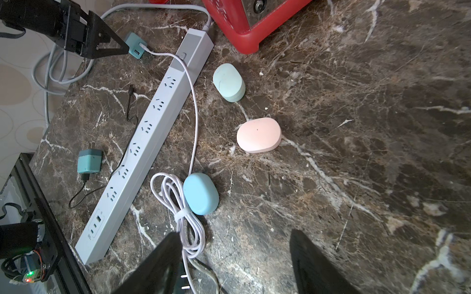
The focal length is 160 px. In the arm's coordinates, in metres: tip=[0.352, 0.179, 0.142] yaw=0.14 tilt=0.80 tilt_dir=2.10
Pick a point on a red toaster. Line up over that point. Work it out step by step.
Red toaster: pixel (239, 33)
Spot straight below the gripper: (272, 214)
Error right in the picture: about -0.028 m
Error up in the picture: about 0.235 m
Picture right, in the arm's axes = (cos(yaw), sin(yaw)) = (cos(0.14), sin(0.14)) = (0.990, 0.140)
Picture up, in the arm's axes = (-sin(yaw), cos(yaw)) = (-0.140, 0.990)
Move = error right * picture right + error up * picture up = -0.028 * (0.990, 0.140) + 0.235 * (-0.140, 0.990) = (-0.061, 0.229) m
Target = tip + move = (0.352, 0.179) + (-0.061, 0.229) = (0.291, 0.408) m
Length of the move = sqrt((-0.061)^2 + 0.229^2) = 0.237 m
Lined up to begin with (within 0.02 m)? 0.237 >= 0.02, so no
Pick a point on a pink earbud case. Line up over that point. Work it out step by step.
Pink earbud case: pixel (259, 136)
Spot straight below the gripper: (272, 214)
Error right in the picture: about -0.008 m
Error up in the picture: about 0.091 m
Picture right, in the arm's axes = (cos(yaw), sin(yaw)) = (cos(0.14), sin(0.14)) = (0.990, 0.140)
Picture up, in the arm's axes = (-sin(yaw), cos(yaw)) = (-0.140, 0.990)
Move = error right * picture right + error up * picture up = -0.008 * (0.990, 0.140) + 0.091 * (-0.140, 0.990) = (-0.021, 0.089) m
Target = tip + move = (0.352, 0.179) + (-0.021, 0.089) = (0.331, 0.268) m
Length of the move = sqrt((-0.021)^2 + 0.089^2) = 0.091 m
Lined up to begin with (within 0.02 m)? 0.091 >= 0.02, so no
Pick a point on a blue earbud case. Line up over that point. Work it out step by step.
Blue earbud case: pixel (201, 194)
Spot straight below the gripper: (272, 214)
Error right in the picture: about -0.092 m
Error up in the picture: about 0.023 m
Picture right, in the arm's axes = (cos(yaw), sin(yaw)) = (cos(0.14), sin(0.14)) = (0.990, 0.140)
Picture up, in the arm's axes = (-sin(yaw), cos(yaw)) = (-0.140, 0.990)
Move = error right * picture right + error up * picture up = -0.092 * (0.990, 0.140) + 0.023 * (-0.140, 0.990) = (-0.094, 0.010) m
Target = tip + move = (0.352, 0.179) + (-0.094, 0.010) = (0.258, 0.189) m
Length of the move = sqrt((-0.094)^2 + 0.010^2) = 0.095 m
Lined up to begin with (within 0.02 m)? 0.095 >= 0.02, so no
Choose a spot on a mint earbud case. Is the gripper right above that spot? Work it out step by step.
Mint earbud case: pixel (228, 82)
Spot straight below the gripper: (272, 214)
Error right in the picture: about -0.053 m
Error up in the picture: about 0.176 m
Picture right, in the arm's axes = (cos(yaw), sin(yaw)) = (cos(0.14), sin(0.14)) = (0.990, 0.140)
Picture up, in the arm's axes = (-sin(yaw), cos(yaw)) = (-0.140, 0.990)
Move = error right * picture right + error up * picture up = -0.053 * (0.990, 0.140) + 0.176 * (-0.140, 0.990) = (-0.077, 0.167) m
Target = tip + move = (0.352, 0.179) + (-0.077, 0.167) = (0.275, 0.346) m
Length of the move = sqrt((-0.077)^2 + 0.167^2) = 0.184 m
Lined up (within 0.02 m)? 0.184 >= 0.02, so no
